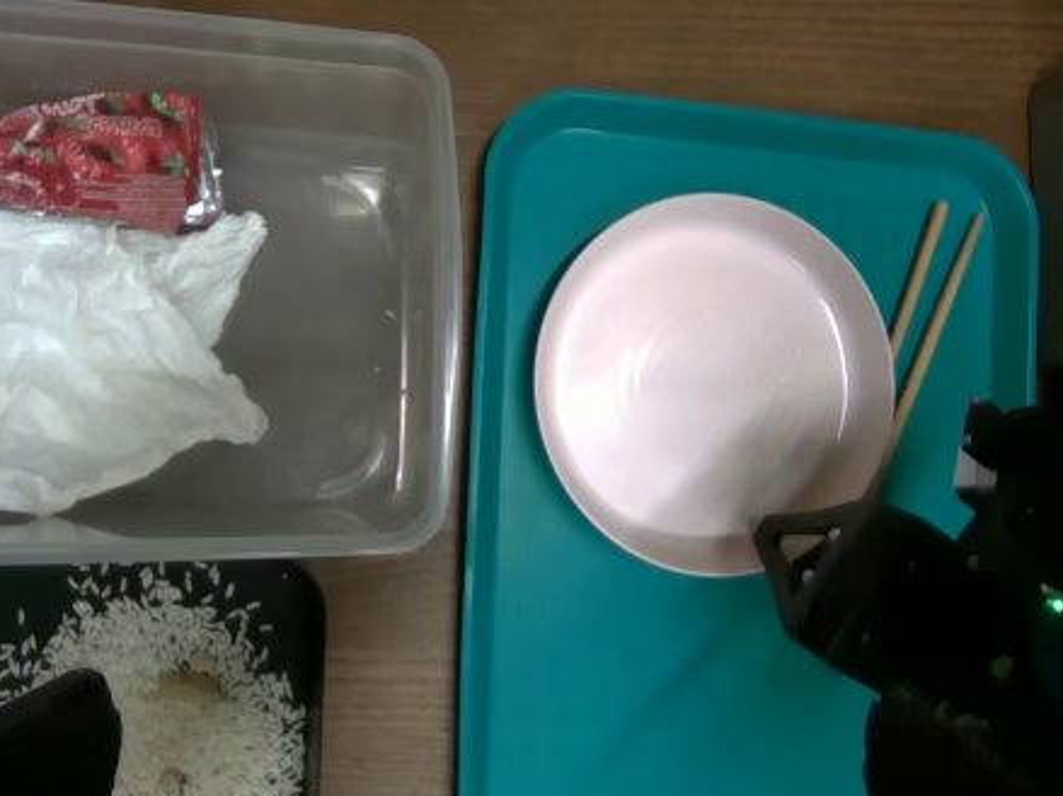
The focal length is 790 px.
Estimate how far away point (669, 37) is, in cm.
41.1
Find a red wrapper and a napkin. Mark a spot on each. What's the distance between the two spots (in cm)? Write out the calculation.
Red wrapper: pixel (37, 148), depth ≈ 31.3 cm
Napkin: pixel (25, 352), depth ≈ 32.4 cm
Difference across the image ≈ 8.1 cm
Depth difference = 32.4 - 31.3 = 1.1 cm
Distance = √(difference across the image² + depth difference²) = √(8.1² + 1.1²) = 8.2 cm
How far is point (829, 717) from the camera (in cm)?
41.0
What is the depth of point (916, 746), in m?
0.085
